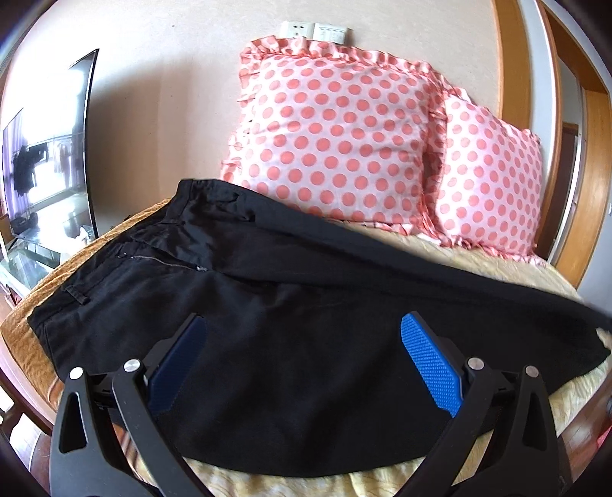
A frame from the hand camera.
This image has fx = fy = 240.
Compare the depth of the spot at pixel [362, 76] and the spot at pixel [124, 124]. Which is farther? Return JSON.
Answer: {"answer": "spot at pixel [124, 124]"}
Of the two, the spot at pixel [256, 361] and the spot at pixel [476, 230], which one is farther back? Return JSON.
Answer: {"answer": "spot at pixel [476, 230]"}
Compute the norm of the vector from the spot at pixel [350, 106] to the spot at pixel [124, 124]. Use millimeters. Return JSON.
Answer: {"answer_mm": 706}
If I drew a straight line from the spot at pixel [476, 230] to the spot at pixel [256, 361], how long would it be? Use millimeters. Return JSON.
Answer: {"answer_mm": 546}
From where this photo was taken, how far away is the spot at pixel [440, 119]? Use millimeters. Return JSON.
Answer: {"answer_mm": 446}
